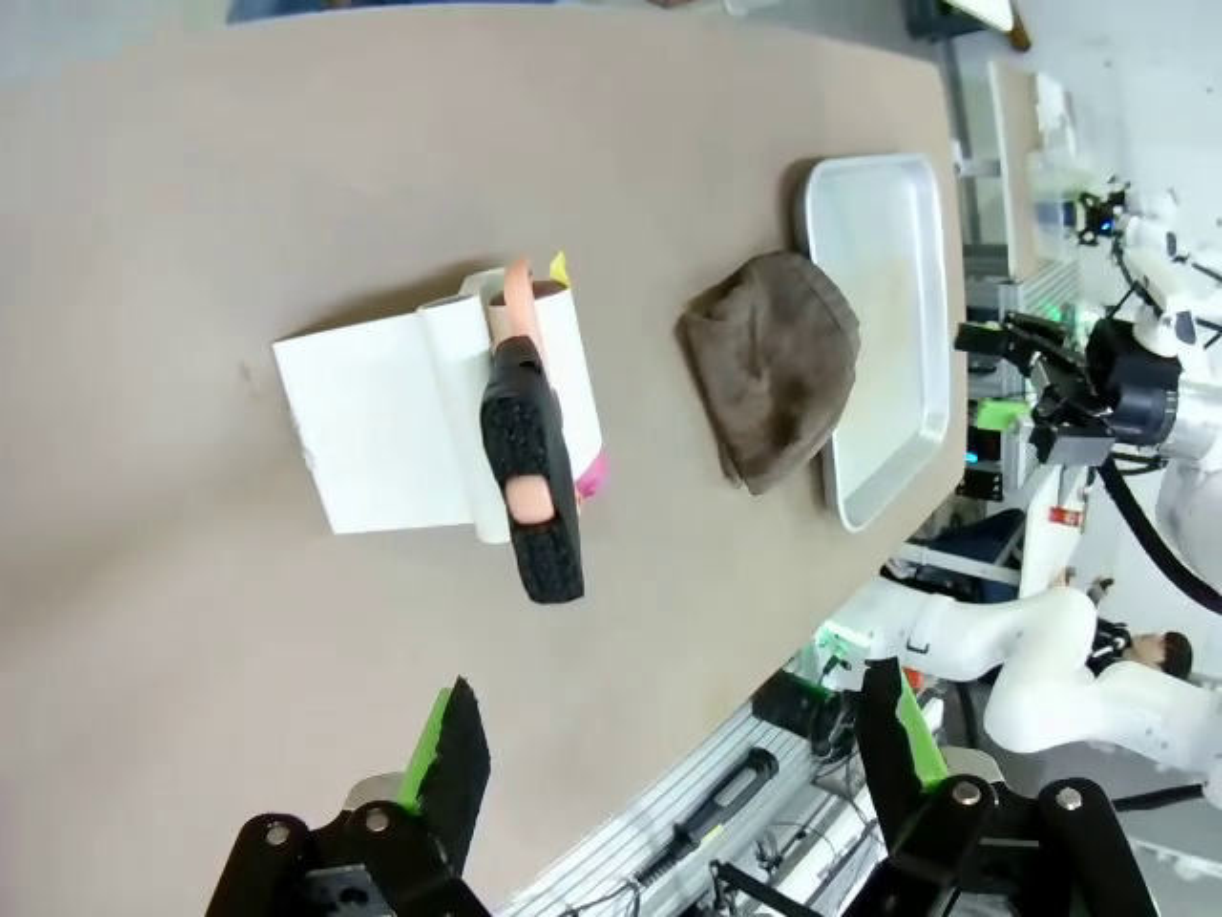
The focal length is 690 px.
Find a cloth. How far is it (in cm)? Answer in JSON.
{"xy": [772, 363], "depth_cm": 52.7}
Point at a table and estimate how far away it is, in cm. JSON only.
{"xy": [189, 190], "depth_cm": 25.8}
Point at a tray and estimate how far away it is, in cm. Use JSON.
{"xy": [888, 287], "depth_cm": 68.9}
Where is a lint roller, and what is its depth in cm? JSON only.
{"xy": [526, 461], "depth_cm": 22.3}
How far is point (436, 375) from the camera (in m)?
0.277
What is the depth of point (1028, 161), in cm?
151.4
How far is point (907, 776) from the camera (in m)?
0.095
